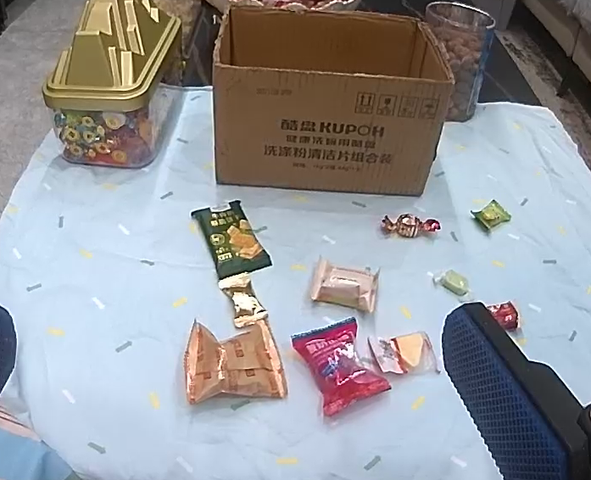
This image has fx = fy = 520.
depth at the surface at <147, 16>:
55.2 cm
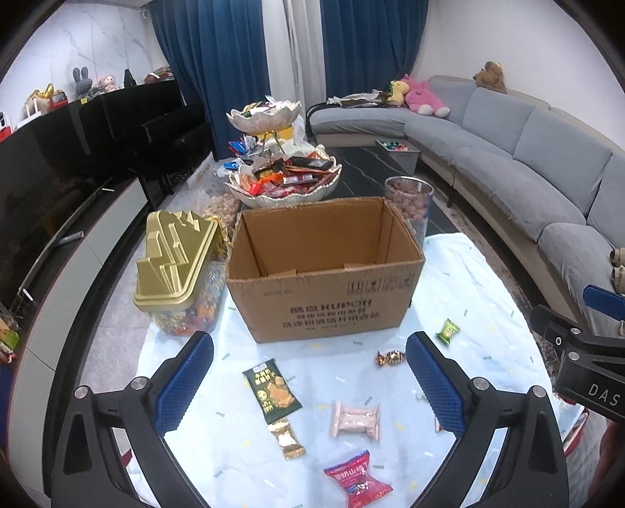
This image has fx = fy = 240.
depth at the surface at <165, 222>:
32.6 cm
